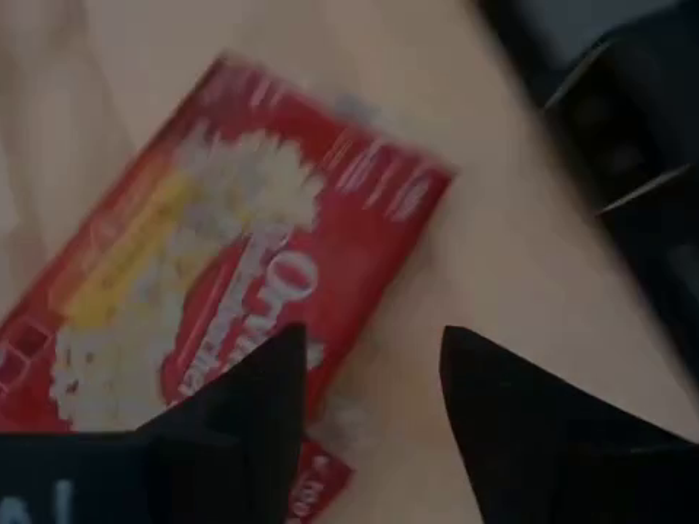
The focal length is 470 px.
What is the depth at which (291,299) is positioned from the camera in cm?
15.4

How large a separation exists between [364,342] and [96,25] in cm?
18.4

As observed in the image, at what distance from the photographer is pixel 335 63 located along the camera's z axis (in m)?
0.197

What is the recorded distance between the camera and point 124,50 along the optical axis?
0.204 meters

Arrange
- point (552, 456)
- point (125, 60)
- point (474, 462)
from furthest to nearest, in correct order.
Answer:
point (125, 60)
point (474, 462)
point (552, 456)

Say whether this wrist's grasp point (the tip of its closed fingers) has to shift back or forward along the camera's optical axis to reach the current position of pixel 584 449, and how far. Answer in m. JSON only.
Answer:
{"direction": "back", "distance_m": 0.053}

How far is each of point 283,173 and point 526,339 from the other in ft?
0.344

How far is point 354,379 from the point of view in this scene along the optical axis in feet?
0.547

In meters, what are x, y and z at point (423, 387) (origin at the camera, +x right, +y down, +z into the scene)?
(0.026, 0.044, 0.165)

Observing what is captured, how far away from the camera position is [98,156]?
0.192 metres

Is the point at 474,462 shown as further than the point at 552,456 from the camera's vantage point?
Yes

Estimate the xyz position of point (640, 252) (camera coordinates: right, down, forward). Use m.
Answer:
(0.103, -0.003, 0.169)

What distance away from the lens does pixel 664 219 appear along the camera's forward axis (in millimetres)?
154

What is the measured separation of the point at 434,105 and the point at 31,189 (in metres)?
0.169

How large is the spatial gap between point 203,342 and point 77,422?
4.5 centimetres

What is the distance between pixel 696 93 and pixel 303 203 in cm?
12.0

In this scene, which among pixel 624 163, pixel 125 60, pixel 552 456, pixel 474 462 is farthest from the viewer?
pixel 125 60

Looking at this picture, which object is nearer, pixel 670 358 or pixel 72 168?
pixel 670 358

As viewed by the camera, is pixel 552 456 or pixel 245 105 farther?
pixel 245 105

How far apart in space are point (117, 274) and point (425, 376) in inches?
4.41

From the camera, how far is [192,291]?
0.155 meters

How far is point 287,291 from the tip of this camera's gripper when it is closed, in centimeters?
5.6

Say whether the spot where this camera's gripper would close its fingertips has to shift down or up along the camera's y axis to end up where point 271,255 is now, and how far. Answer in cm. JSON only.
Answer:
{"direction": "up", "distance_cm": 2.2}

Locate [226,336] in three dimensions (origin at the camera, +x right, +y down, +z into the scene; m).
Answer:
(-0.040, 0.024, 0.151)

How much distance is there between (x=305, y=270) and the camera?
16.0cm

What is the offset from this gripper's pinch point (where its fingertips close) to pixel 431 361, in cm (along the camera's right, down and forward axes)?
(2.2, 1.5, 5.7)

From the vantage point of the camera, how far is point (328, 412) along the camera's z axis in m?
0.164
